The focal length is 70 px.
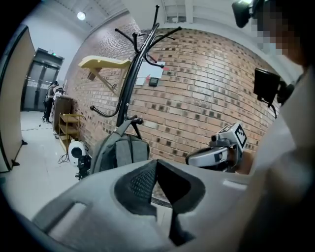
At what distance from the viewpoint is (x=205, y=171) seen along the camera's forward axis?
0.220 ft

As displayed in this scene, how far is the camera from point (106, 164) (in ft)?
0.59

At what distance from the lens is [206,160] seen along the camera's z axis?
14.2 cm

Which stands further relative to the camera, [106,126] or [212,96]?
[106,126]

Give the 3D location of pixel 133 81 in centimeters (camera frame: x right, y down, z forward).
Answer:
(-10.9, -20.1, 30.7)

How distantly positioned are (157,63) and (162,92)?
363mm

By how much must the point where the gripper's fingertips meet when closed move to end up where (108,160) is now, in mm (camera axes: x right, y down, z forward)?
(-155, 52, 74)

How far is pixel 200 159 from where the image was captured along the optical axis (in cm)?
14.1

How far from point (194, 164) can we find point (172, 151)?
54.3 centimetres

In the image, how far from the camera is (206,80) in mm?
560

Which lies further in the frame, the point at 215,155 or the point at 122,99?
the point at 122,99

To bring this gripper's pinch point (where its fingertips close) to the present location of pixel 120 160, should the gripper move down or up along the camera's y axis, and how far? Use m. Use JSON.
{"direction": "down", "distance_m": 0.057}

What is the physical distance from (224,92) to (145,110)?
77.3cm

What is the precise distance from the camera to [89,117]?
0.98m

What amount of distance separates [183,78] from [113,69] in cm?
98.7

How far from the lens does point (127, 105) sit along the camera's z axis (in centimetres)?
30.6

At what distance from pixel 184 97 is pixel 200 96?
0.14 meters

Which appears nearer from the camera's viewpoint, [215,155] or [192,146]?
[215,155]

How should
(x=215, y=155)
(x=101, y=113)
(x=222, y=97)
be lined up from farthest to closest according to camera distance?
(x=222, y=97)
(x=101, y=113)
(x=215, y=155)

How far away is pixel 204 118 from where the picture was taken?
1.913 feet

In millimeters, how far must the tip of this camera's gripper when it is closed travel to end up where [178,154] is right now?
606

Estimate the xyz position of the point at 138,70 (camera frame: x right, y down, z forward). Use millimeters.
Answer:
(-91, -262, 300)

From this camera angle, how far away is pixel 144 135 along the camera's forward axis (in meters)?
0.73

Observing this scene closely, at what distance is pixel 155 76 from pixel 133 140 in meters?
0.68

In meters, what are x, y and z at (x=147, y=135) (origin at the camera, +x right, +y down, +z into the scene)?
(-0.096, 0.101, 0.715)

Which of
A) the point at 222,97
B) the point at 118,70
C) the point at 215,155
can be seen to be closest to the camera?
the point at 215,155

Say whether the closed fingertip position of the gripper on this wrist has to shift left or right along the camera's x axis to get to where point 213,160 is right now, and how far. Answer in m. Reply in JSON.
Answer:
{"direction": "right", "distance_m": 0.124}
